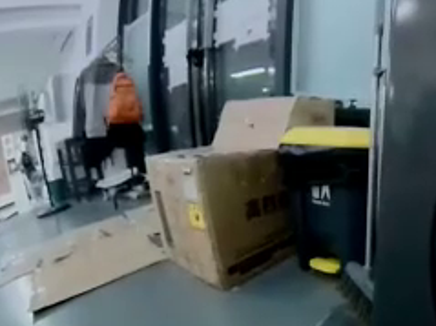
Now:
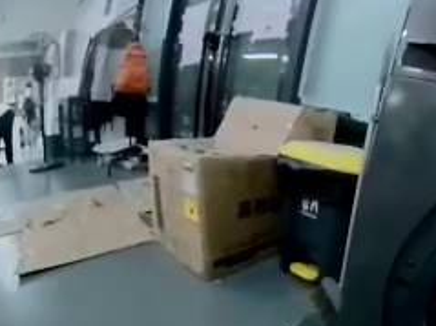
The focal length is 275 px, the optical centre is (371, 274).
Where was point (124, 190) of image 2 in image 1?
[132, 218]
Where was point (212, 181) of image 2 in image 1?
[213, 180]
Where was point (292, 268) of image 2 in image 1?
[312, 264]
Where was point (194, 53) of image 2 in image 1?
[180, 74]
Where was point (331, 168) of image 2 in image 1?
[336, 146]
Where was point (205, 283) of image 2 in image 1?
[222, 293]
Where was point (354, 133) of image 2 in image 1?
[355, 119]
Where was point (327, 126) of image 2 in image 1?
[326, 113]
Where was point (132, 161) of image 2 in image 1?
[136, 190]
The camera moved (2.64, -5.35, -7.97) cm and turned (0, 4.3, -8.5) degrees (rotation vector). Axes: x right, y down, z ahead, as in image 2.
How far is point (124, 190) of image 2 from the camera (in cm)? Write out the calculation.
In image 1: (132, 218)
Lens distortion: too large to triangulate
Estimated depth ≈ 161.1 cm
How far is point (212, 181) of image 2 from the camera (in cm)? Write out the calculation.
In image 1: (213, 180)
Lens distortion: too large to triangulate
Estimated depth ≈ 83.8 cm
